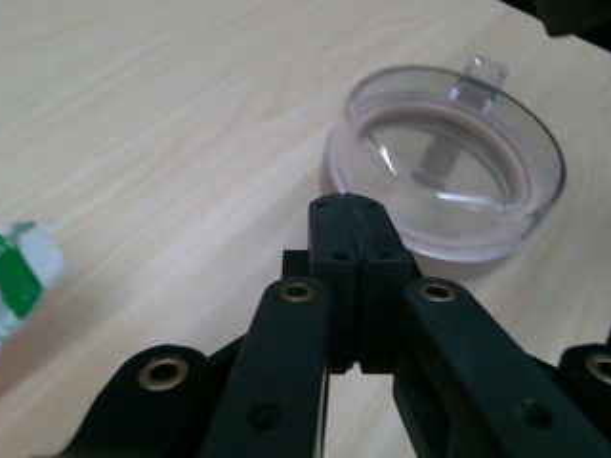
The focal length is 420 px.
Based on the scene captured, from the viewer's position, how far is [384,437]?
0.596ft

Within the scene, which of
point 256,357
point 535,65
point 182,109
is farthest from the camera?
point 535,65

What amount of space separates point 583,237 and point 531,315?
74 mm

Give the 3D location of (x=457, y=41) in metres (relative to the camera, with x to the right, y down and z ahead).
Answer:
(0.136, -0.169, 0.367)

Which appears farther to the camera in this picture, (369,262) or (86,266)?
(86,266)

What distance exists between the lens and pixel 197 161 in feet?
0.852

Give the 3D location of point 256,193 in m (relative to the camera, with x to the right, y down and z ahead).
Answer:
(-0.029, -0.021, 0.250)

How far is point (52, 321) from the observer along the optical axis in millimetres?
197

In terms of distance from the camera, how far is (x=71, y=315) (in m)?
0.200

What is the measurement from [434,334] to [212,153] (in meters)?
0.225

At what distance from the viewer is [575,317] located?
22.3 centimetres

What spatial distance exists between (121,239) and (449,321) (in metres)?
0.200

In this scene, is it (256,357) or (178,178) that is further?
(178,178)

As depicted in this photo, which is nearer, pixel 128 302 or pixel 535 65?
pixel 128 302

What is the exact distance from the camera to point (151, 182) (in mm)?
248

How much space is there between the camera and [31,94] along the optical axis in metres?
0.280

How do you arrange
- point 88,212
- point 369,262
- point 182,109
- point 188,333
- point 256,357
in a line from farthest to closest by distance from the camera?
point 182,109
point 88,212
point 188,333
point 369,262
point 256,357

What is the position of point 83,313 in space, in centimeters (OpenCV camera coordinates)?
(-10.7, 4.1, 20.1)

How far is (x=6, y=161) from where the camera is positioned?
9.72 inches

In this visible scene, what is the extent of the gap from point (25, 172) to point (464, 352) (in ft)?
0.874

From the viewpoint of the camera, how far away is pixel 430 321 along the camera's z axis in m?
0.068

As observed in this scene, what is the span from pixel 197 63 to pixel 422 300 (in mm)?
295

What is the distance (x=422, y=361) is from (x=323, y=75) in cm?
29.0
